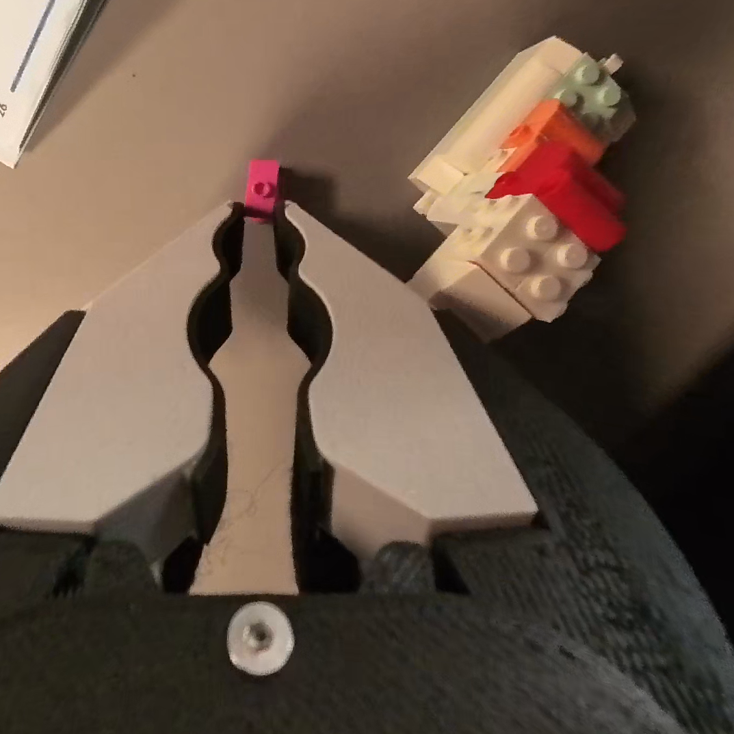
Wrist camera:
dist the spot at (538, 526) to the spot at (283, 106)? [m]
0.124 meters

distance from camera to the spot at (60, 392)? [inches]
3.0 inches

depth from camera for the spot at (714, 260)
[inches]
7.5 inches

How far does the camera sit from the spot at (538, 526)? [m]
0.073 meters

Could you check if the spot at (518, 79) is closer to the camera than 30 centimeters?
Yes

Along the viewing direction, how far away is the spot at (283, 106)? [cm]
14.4 centimeters

